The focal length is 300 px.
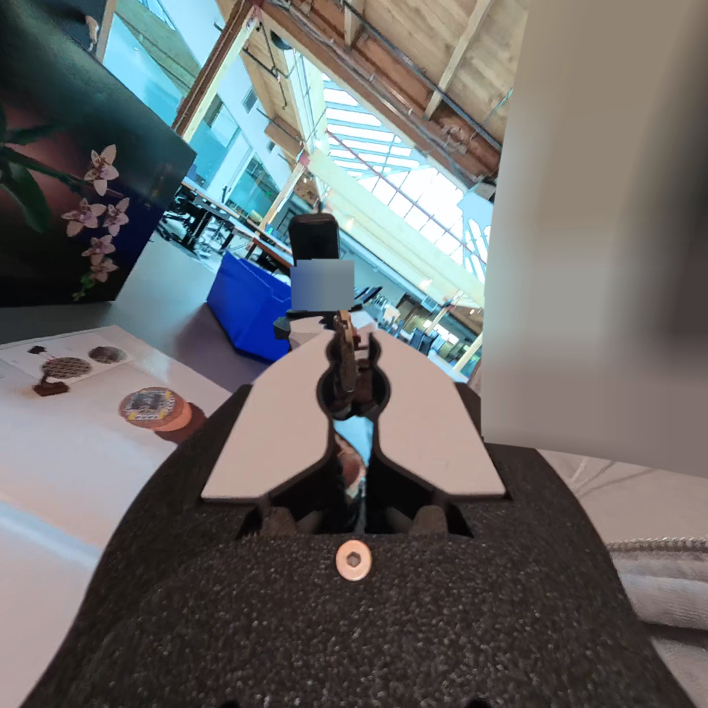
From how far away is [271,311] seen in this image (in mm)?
420

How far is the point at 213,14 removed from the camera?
4.19m

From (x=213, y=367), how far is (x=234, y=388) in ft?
0.13

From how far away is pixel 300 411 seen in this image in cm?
8.6

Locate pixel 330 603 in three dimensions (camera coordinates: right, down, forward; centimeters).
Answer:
(-0.4, 3.8, 4.5)

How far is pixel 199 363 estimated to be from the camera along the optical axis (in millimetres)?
343

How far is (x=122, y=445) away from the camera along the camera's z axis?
19.2 cm

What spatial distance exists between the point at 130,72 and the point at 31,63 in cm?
582.4

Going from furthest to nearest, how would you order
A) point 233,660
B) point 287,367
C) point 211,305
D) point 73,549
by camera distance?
point 211,305 → point 73,549 → point 287,367 → point 233,660

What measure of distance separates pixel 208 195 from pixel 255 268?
342.3 centimetres

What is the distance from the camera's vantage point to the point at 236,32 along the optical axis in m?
3.76

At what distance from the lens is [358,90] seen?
3.78 meters

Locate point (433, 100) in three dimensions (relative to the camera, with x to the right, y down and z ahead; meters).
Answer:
(0.944, -2.993, 3.512)

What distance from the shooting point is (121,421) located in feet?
0.68

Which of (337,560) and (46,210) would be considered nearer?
(337,560)

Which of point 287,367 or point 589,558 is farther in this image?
point 287,367

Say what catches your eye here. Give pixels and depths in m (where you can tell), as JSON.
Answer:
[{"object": "thin tan lego plate", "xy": [346, 362]}, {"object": "table", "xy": [168, 283], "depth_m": 0.508}, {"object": "open instruction booklet", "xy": [76, 433], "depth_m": 0.181}, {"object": "blue bin", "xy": [249, 306], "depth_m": 0.424}]

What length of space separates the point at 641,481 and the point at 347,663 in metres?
0.22
